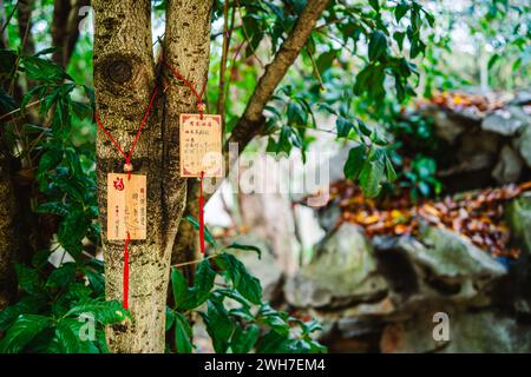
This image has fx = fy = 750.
Would you say the gray rock at (338, 273) sits under 1 meter away from the camera? Answer: no
What's the as-the-crow-flies distance from the red tassel at (201, 215) to the gray rock at (338, 273)? [metres] Answer: The red tassel at (201, 215) and the gray rock at (338, 273) are 1.25 meters apart.
Tell me by how much the red tassel at (201, 215) is farther from the camera than the green leaf at (100, 310). [metres] Answer: The depth of the red tassel at (201, 215) exceeds that of the green leaf at (100, 310) by 0.17 meters.
Estimate, in the real 3D scene, the distance from the green leaf at (100, 310) to the spot at pixel (430, 106). [metres] Answer: The green leaf at (100, 310) and the spot at pixel (430, 106) sit about 1.90 meters from each other.
How far off is the spot at pixel (430, 106) from whoever took this picture? [metres] Answer: The camera sees the spot at pixel (430, 106) at a depth of 2.63 meters.
Does the spot at pixel (408, 179) sit beyond the 4 meters mark from the camera? Answer: no
Tell me the distance between the camera and the spot at pixel (371, 258). [metres] Answer: The spot at pixel (371, 258) lies at roughly 2.28 meters from the camera.
